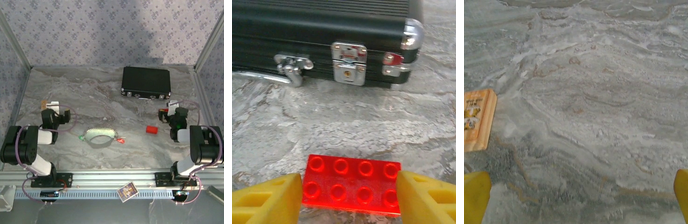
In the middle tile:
wrist cam: the red brick seen at (351, 186) above or below the jaws' center line, how far
Use inches. Count down as positive. Answer: 0.7
How far in front of the tool tip does the red brick seen at (351, 186) sit along the gripper's pointing direction, ignoring sideways offset, in inches? Answer: 0.5
